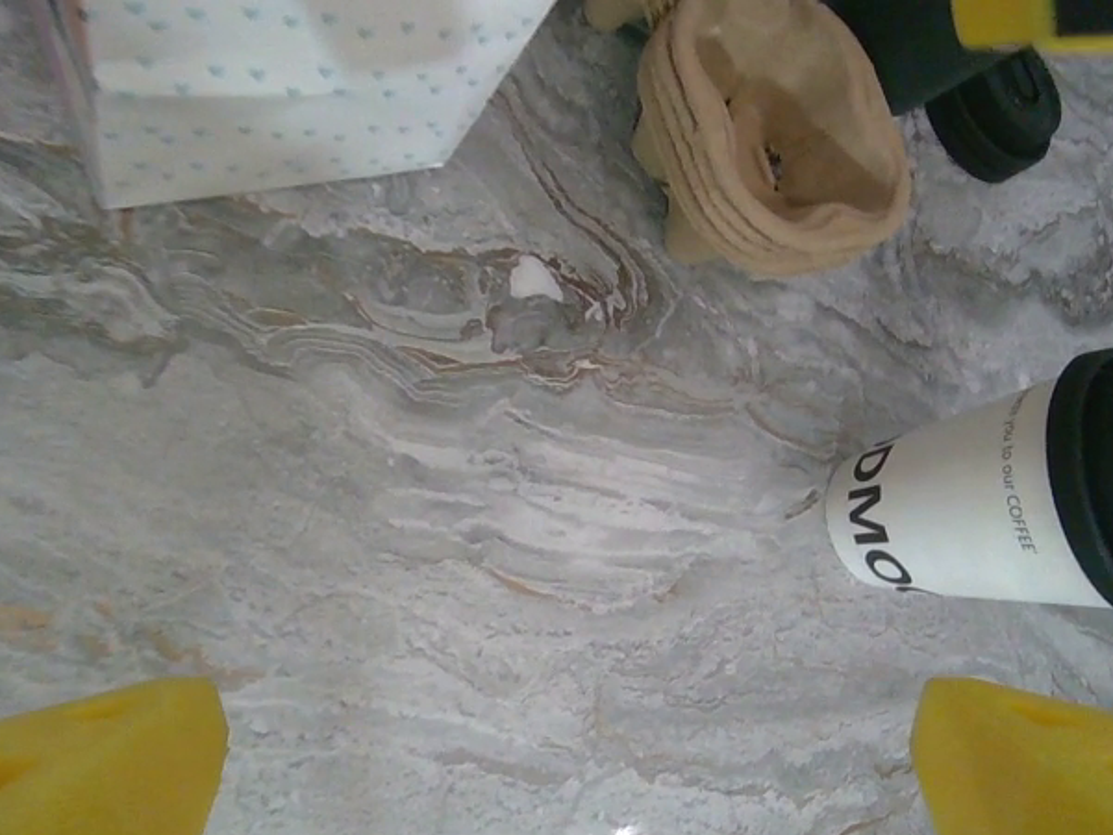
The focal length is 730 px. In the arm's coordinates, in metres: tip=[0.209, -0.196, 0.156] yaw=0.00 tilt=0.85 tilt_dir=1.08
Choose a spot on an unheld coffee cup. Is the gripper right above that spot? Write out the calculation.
Unheld coffee cup: at (1012, 498)
Going straight down, the gripper lands at: (344, 679)
Error right in the picture ≈ 0.189 m
Error up in the picture ≈ 0.055 m
Picture right, in the arm's axes = (cos(yaw), sin(yaw)) = (cos(0.00), sin(0.00)) = (1.000, 0.000)
Picture up, in the arm's axes = (-sin(yaw), cos(yaw)) = (0.000, 1.000)
Move = error right × picture right + error up × picture up = 0.189 × (1.000, 0.000) + 0.055 × (0.000, 1.000) = (0.189, 0.055) m
Goal = tip + move = (0.209, -0.196) + (0.189, 0.055) = (0.398, -0.141) m
Distance to move = √(0.189² + 0.055²) = 0.197 m
Lined up (within 0.02 m)? 0.197 ≥ 0.02, so no
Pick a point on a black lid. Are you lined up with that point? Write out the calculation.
Black lid: at (1093, 421)
Going straight down, the gripper lands at: (344, 679)
Error right in the picture ≈ 0.196 m
Error up in the picture ≈ 0.075 m
Picture right, in the arm's axes = (cos(yaw), sin(yaw)) = (cos(0.00), sin(0.00)) = (1.000, 0.000)
Picture up, in the arm's axes = (-sin(yaw), cos(yaw)) = (0.000, 1.000)
Move = error right × picture right + error up × picture up = 0.196 × (1.000, 0.000) + 0.075 × (0.000, 1.000) = (0.196, 0.075) m
Goal = tip + move = (0.209, -0.196) + (0.196, 0.075) = (0.405, -0.121) m
Distance to move = √(0.196² + 0.075²) = 0.210 m
Lined up (within 0.02 m)? 0.210 ≥ 0.02, so no
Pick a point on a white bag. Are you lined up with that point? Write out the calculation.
White bag: at (200, 97)
Going straight down, the gripper lands at: (344, 679)
Error right in the picture ≈ -0.057 m
Error up in the picture ≈ 0.140 m
Picture right, in the arm's axes = (cos(yaw), sin(yaw)) = (cos(0.00), sin(0.00)) = (1.000, 0.000)
Picture up, in the arm's axes = (-sin(yaw), cos(yaw)) = (0.000, 1.000)
Move = error right × picture right + error up × picture up = -0.057 × (1.000, 0.000) + 0.140 × (0.000, 1.000) = (-0.057, 0.140) m
Goal = tip + move = (0.209, -0.196) + (-0.057, 0.140) = (0.152, -0.056) m
Distance to move = √((-0.057)² + 0.140²) = 0.151 m
Lined up (within 0.02 m)? 0.151 ≥ 0.02, so no
